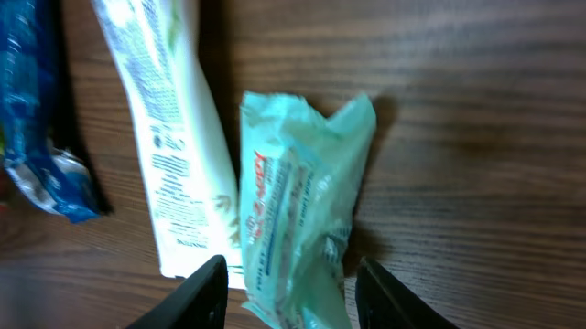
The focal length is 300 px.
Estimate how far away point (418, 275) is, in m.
0.148
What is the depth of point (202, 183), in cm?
15.7
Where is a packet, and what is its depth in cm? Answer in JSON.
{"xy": [304, 149], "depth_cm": 12.7}
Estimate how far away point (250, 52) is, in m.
0.158
